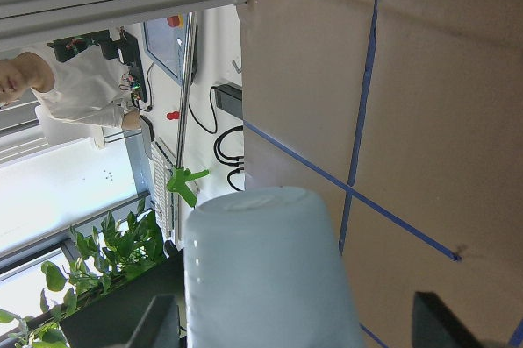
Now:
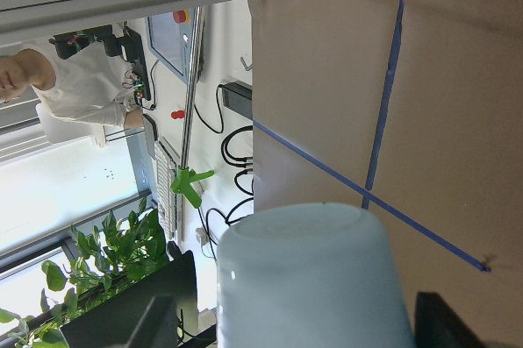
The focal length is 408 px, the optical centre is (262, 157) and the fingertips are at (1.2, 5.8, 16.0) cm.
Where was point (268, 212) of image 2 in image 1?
[231, 198]
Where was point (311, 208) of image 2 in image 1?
[269, 190]
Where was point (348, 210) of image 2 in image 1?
[297, 191]
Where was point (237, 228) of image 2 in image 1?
[202, 207]
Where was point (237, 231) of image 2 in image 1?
[201, 209]
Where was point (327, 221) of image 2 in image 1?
[276, 199]
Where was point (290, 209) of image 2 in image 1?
[250, 196]
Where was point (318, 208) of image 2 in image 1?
[274, 190]
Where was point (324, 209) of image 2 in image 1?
[279, 191]
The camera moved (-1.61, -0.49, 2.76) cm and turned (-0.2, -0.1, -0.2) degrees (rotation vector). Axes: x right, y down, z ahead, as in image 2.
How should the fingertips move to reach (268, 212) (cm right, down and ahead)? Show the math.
Match in image 1: (231, 198)
Lens distortion: small
Without the rotation = (231, 198) rotated by (0.2, 0.1, 0.2) degrees = (232, 196)
Disparity in x = 232 - 268 = -36 px
Pixels from centre = 232 - 262 = -30 px
Depth = (focal length · move right - pixels from centre · move ahead) / disparity = (408 · (-1.61) - (-30) · 2.76) / (-36) = (-656.88 - (-82.8)) / (-36) = -574.08 / (-36) = 15.9 cm
Right of the camera = (x - centre x) · depth / focal length = (268 - 262) · 15.9 / 408 = 0.2 cm
Down from the camera = (y - centre y) · depth / focal length = (212 - 157) · 15.9 / 408 = 2.1 cm
Offset = (right, down, depth) - fingertips = (0.2, 2.1, 15.9) - (1.2, 5.8, 16.0) = (-1.0, -3.7, -0.1) cm
Would the fingertips close on that exact spot? no
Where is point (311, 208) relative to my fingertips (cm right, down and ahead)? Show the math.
Match in image 1: (269, 190)
Lens distortion: small
Without the rotation = (269, 190) rotated by (0.2, 0.1, 0.2) degrees = (270, 189)
Disparity in x = 270 - 311 = -41 px
Pixels from centre = 270 - 262 = 8 px
Depth = (focal length · move right - pixels from centre · move ahead) / disparity = (408 · (-1.61) - 8 · 2.76) / (-41) = (-656.88 - 22.08) / (-41) = -678.96 / (-41) = 16.6 cm
Right of the camera = (x - centre x) · depth / focal length = (311 - 262) · 16.6 / 408 = 2.0 cm
Down from the camera = (y - centre y) · depth / focal length = (208 - 157) · 16.6 / 408 = 2.1 cm
Offset = (right, down, depth) - fingertips = (2.0, 2.1, 16.6) - (1.2, 5.8, 16.0) = (0.8, -3.7, 0.6) cm
Would the fingertips close on that exact spot? no
